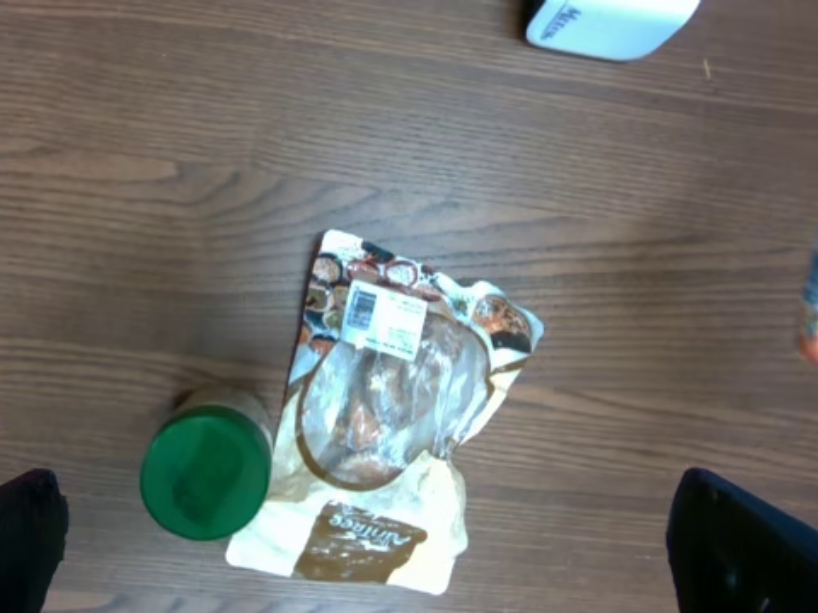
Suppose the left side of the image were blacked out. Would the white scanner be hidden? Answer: no
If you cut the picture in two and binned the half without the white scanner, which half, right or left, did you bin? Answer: left
